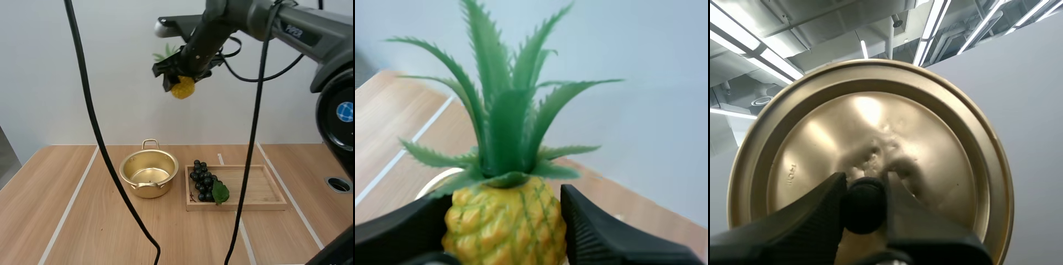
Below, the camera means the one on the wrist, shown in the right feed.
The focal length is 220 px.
how much behind the spot at column 926, row 90 is the spot at column 1047, row 99
Answer in centimeters. approximately 29.5 cm
how much behind the spot at column 905, row 69 is the spot at column 889, row 33
Answer in centimeters. approximately 328.9 cm
how much behind the spot at column 747, row 52 is the spot at column 838, row 54
Answer in centimeters. approximately 163.7 cm
Taking depth into account, what's the distance between the spot at column 889, row 33 and the spot at column 838, row 54 in centimeters? approximately 89.3 cm
